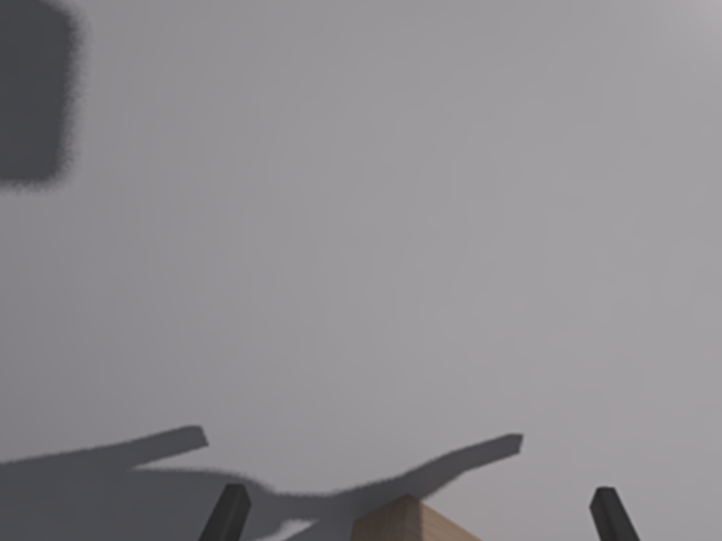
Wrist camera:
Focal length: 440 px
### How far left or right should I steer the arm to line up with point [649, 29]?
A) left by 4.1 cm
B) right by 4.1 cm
B

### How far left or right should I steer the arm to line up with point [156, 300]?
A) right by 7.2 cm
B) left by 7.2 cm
B

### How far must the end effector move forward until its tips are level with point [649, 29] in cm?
2.4 cm

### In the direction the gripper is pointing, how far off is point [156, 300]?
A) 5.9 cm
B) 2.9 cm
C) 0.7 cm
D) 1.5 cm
B

